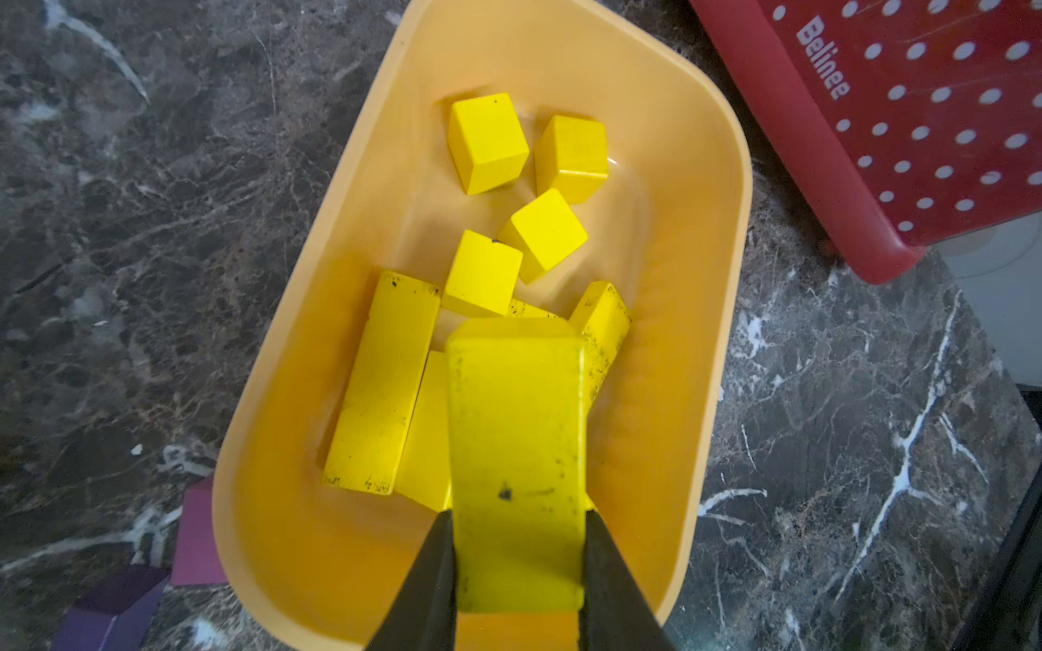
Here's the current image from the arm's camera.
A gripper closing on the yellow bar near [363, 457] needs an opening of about 3 centimetres.
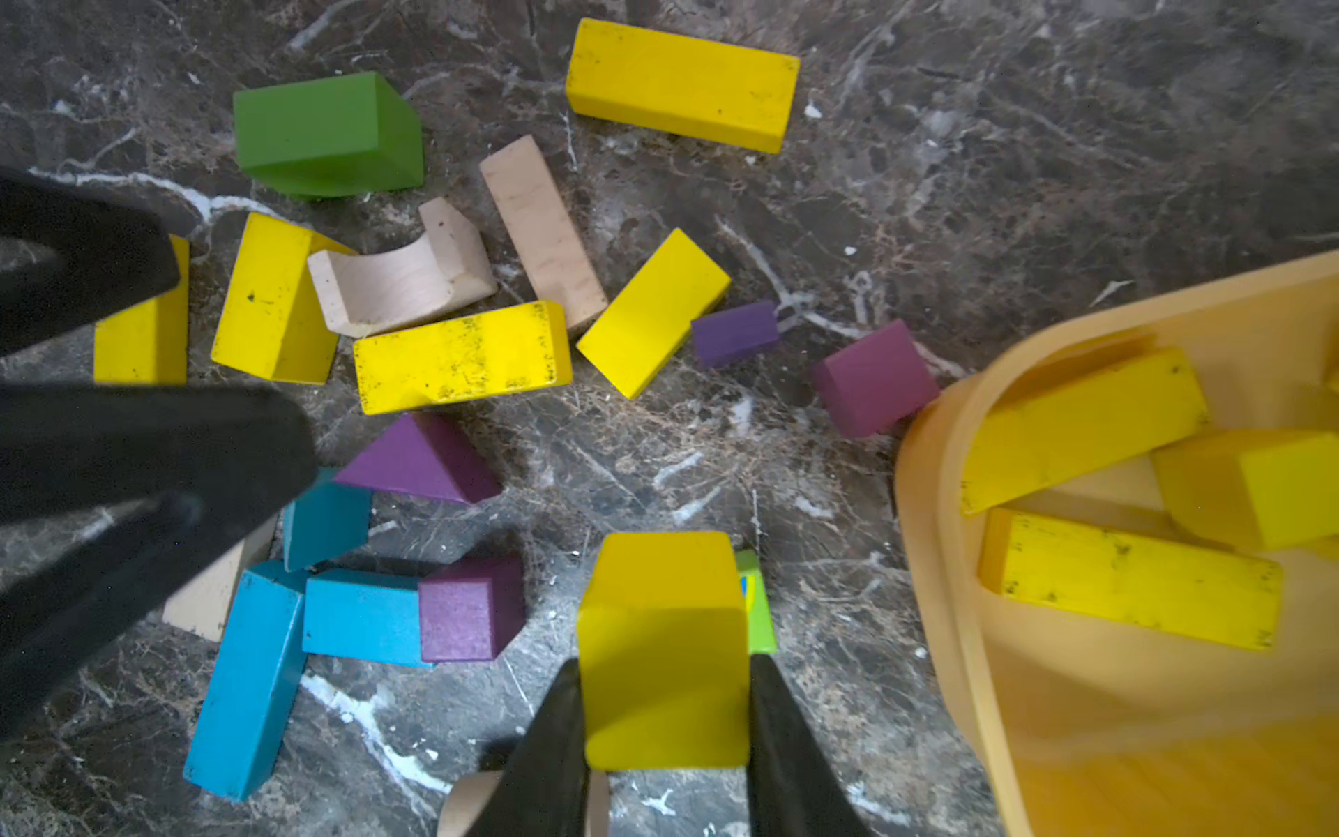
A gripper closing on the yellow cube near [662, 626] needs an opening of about 3 centimetres.
